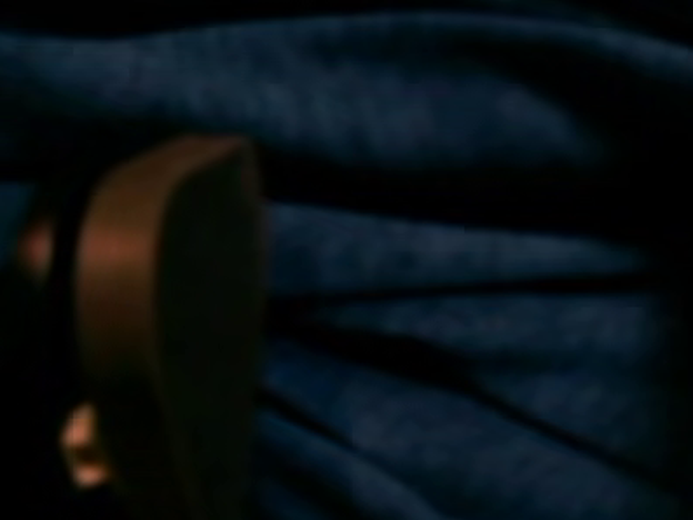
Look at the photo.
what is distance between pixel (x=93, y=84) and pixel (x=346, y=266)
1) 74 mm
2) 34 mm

2

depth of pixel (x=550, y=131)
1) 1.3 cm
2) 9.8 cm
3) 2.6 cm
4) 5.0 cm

2

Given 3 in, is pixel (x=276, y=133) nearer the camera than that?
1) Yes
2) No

2

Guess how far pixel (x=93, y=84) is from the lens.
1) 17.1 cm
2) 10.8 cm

2

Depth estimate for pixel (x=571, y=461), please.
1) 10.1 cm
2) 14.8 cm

1

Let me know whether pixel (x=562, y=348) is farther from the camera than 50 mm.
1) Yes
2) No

1

